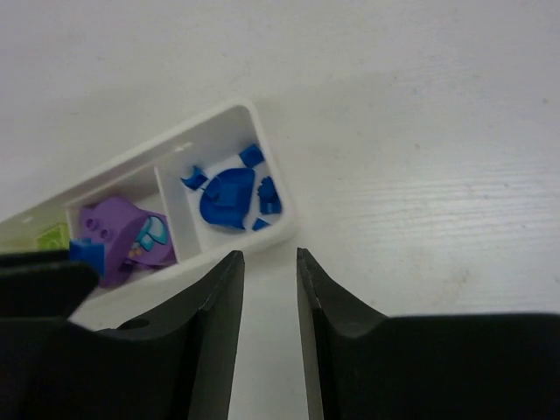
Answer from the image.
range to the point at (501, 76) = 244 mm
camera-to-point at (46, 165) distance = 351 mm
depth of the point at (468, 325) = 33 mm
